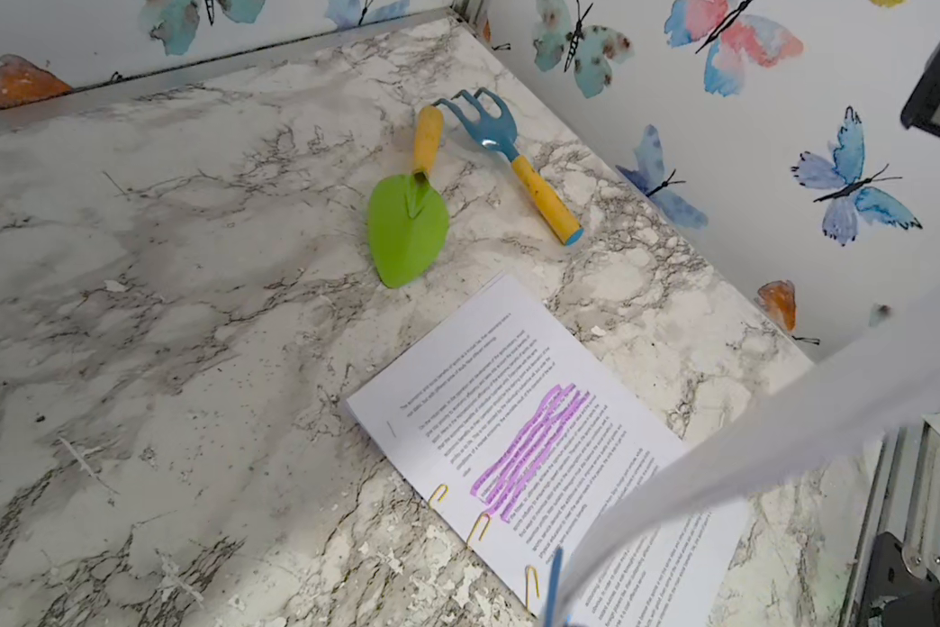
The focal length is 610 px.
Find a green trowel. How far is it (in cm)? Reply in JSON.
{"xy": [405, 208], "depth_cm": 52.5}
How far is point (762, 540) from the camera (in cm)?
52.9
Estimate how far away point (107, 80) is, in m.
0.512
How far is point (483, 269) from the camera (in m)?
0.560
